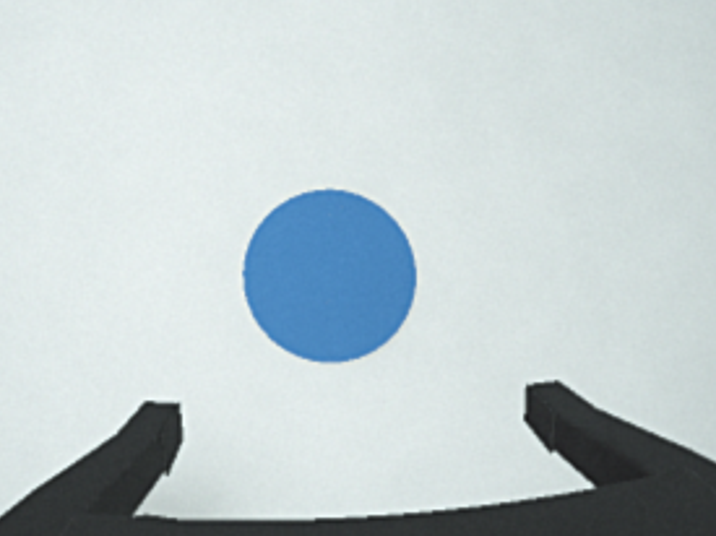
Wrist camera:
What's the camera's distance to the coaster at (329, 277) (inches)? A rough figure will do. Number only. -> 13
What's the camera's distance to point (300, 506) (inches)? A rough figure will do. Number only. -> 13
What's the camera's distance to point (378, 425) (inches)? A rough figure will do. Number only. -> 13
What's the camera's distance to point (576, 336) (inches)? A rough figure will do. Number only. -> 14
